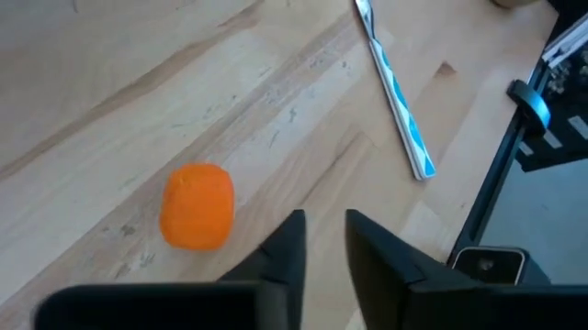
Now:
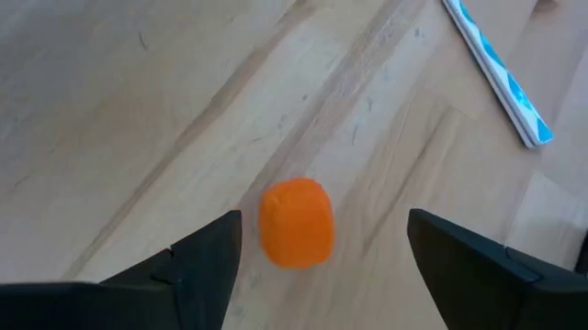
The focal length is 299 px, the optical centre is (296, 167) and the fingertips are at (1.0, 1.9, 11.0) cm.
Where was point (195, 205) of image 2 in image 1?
[98, 176]
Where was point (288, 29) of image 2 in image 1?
[230, 33]
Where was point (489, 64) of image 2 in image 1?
[397, 105]
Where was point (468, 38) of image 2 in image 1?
[384, 80]
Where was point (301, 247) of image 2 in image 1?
[196, 226]
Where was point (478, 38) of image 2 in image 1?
[392, 82]
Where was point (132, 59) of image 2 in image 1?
[59, 18]
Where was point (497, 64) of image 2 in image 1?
[403, 107]
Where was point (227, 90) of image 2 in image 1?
[159, 72]
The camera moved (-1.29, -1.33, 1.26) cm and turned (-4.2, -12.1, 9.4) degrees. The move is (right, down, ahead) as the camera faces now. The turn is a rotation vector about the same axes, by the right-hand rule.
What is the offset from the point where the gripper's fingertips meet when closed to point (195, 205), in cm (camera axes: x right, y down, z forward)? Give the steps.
Same point in image 1: (98, 176)
Lens distortion: small
Without the rotation = (98, 176) rotated by (4.2, 12.1, -9.4) degrees = (181, 178)
Shift in y = 178 − 205 = -27 px
Pixels from centre = 178 − 167 = 11 px
Depth = (focal length × move down − pixels from centre × move ahead) / shift = (299 × (-1.33) − 11 × 1.26) / (-27) = (-397.67 − 13.86) / (-27) = -411.53 / (-27) = 15.2 cm
Right of the camera = (x − centre x) × depth / focal length = (195 − 296) × 15.2 / 299 = -5.1 cm
Down from the camera = (y − centre y) × depth / focal length = (205 − 167) × 15.2 / 299 = 1.9 cm
Offset = (right, down, depth) − fingertips = (-5.1, 1.9, 15.2) − (1.0, 1.9, 11.0) = (-6.1, 0.0, 4.2) cm
Between the fingers? no
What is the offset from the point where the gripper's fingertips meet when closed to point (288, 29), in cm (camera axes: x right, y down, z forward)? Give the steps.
Same point in image 1: (230, 33)
Lens distortion: small
Without the rotation = (230, 33) rotated by (4.2, 12.1, -9.4) degrees = (270, 18)
Shift in x = 270 − 288 = -18 px
Pixels from centre = 270 − 296 = -26 px
Depth = (focal length × move right − pixels from centre × move ahead) / shift = (299 × (-1.29) − (-26) × 1.26) / (-18) = (-385.71 − (-32.76)) / (-18) = -352.95 / (-18) = 19.6 cm
Right of the camera ≈ -0.6 cm
Down from the camera ≈ -9.2 cm
Offset = (right, down, depth) − fingertips = (-0.6, -9.2, 19.6) − (1.0, 1.9, 11.0) = (-1.6, -11.1, 8.6) cm
Between the fingers? no
